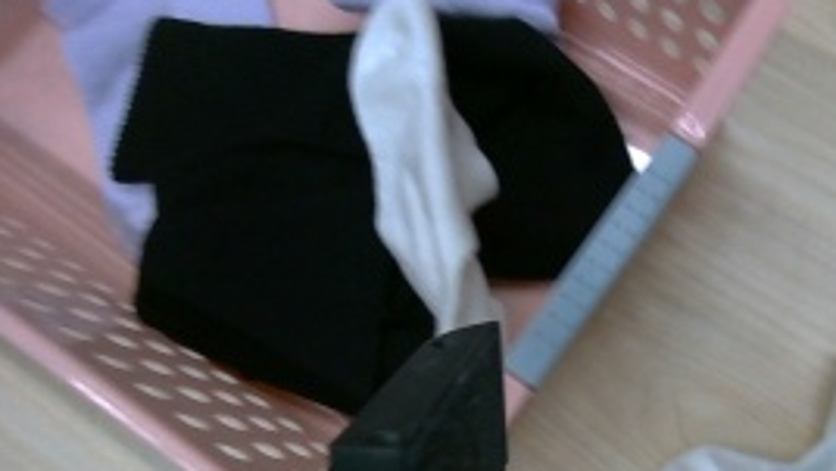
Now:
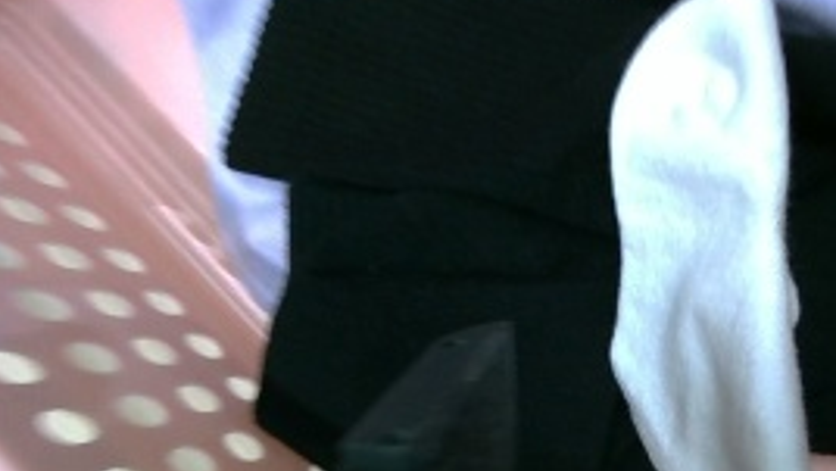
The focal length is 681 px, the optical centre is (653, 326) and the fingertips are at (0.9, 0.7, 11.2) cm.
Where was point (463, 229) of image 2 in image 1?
[269, 167]
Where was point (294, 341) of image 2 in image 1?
[160, 251]
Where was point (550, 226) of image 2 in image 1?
[327, 157]
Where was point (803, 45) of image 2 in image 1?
[465, 23]
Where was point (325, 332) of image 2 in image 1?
[179, 243]
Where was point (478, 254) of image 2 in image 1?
[281, 180]
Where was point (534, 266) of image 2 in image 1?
[319, 182]
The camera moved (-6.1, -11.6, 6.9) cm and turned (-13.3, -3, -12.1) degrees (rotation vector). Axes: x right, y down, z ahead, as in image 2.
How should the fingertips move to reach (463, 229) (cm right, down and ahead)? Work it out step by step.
Match in image 1: (269, 167)
Lens distortion: small
Without the rotation = (269, 167) rotated by (13.3, 3, 12.1) degrees = (341, -87)
Parallax in y = -87 - 229 = -316 px
Pixels from centre = -87 - 326 = -413 px
Depth = (focal length × move down - pixels from centre × move ahead) / parallax = (681 × (-11.6) - (-413) × 6.9) / (-316) = (-7899.6 - (-2849.7)) / (-316) = -5049.9 / (-316) = 16.0 cm
Right of the camera = (x - centre x) × depth / focal length = (463 - 653) × 16.0 / 681 = -4.5 cm
Down from the camera = (y - centre y) × depth / focal length = (229 - 326) × 16.0 / 681 = -2.3 cm
Offset = (right, down, depth) - fingertips = (-4.5, -2.3, 16.0) - (0.9, 0.7, 11.2) = (-5.4, -3.0, 4.8) cm
Would closing now pinch that exact spot? no
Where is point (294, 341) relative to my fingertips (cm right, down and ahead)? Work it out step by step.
Match in image 1: (160, 251)
Lens distortion: small
Without the rotation = (160, 251) rotated by (13.3, 3, 12.1) degrees = (224, -14)
Parallax in y = -14 - 341 = -355 px
Pixels from centre = -14 - 326 = -340 px
Depth = (focal length × move down - pixels from centre × move ahead) / parallax = (681 × (-11.6) - (-340) × 6.9) / (-355) = (-7899.6 - (-2346)) / (-355) = -5553.6 / (-355) = 15.6 cm
Right of the camera = (x - centre x) × depth / focal length = (294 - 653) × 15.6 / 681 = -8.2 cm
Down from the camera = (y - centre y) × depth / focal length = (341 - 326) × 15.6 / 681 = 0.3 cm
Offset = (right, down, depth) - fingertips = (-8.2, 0.3, 15.6) - (0.9, 0.7, 11.2) = (-9.1, -0.4, 4.4) cm
Would closing now pinch that exact spot? no
